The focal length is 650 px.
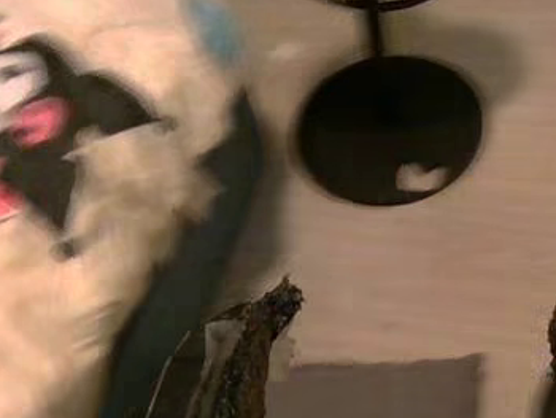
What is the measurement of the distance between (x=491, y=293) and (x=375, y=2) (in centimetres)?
39.4

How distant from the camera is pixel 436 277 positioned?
83.7cm

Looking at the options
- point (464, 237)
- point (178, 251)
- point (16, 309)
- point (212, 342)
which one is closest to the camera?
point (212, 342)

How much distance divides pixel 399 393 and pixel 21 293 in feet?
1.490

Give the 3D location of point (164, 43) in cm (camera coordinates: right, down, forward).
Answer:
(-10.4, -15.4, 62.8)

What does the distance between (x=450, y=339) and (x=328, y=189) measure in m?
0.295

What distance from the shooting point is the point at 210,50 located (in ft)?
2.183

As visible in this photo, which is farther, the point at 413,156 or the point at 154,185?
the point at 413,156

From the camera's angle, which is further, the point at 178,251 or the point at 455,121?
the point at 455,121

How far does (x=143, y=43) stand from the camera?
619 millimetres

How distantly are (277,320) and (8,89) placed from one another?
49.1 cm

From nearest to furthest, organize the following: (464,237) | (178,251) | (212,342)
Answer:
1. (212,342)
2. (178,251)
3. (464,237)

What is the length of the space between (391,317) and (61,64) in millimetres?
494

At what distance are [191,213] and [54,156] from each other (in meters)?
0.172

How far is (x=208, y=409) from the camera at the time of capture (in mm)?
76

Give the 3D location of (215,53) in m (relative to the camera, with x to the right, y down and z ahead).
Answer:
(-0.061, -0.156, 0.668)

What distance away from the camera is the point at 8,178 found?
1.670 ft

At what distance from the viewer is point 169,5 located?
0.655 metres

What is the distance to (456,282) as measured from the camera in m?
0.825

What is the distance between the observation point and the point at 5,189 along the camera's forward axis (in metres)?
0.505

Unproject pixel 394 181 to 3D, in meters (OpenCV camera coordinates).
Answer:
(0.172, -0.039, 0.925)

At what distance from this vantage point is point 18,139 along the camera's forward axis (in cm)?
52.6

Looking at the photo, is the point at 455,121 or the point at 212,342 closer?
the point at 212,342
